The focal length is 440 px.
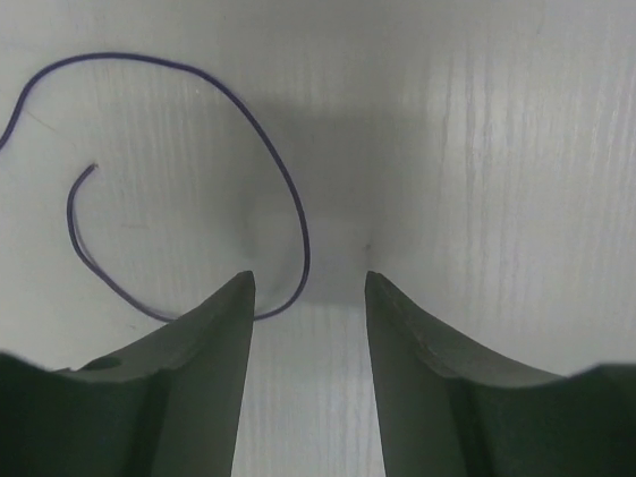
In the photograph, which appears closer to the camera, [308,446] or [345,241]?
[345,241]

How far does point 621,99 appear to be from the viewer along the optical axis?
0.131 meters

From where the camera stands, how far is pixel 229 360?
4.10 inches

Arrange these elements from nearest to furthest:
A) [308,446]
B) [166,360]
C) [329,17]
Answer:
[166,360]
[329,17]
[308,446]

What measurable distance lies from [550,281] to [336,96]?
0.096 metres

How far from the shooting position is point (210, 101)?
14.3cm

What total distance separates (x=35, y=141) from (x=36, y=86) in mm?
19

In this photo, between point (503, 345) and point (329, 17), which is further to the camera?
point (503, 345)

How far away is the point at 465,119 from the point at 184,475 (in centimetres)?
12.1

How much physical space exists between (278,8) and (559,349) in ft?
0.494

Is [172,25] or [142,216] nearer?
[172,25]

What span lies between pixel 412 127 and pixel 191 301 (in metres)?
0.103

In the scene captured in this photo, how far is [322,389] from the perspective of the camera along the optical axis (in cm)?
17.6

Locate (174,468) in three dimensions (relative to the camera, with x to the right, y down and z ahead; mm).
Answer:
(-23, 37, 70)

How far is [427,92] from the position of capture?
0.136m

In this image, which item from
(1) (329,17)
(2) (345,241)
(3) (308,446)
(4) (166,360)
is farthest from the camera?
(3) (308,446)

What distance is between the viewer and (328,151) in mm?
145

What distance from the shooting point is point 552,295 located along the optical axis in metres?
0.154

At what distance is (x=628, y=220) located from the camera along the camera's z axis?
0.143 m

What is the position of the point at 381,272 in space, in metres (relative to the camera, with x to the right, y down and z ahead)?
(0.022, 0.012, 0.157)

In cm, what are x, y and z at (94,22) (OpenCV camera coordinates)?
(-7.1, -6.9, 13.8)

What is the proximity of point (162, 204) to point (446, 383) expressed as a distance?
124 millimetres

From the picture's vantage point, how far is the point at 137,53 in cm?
14.0
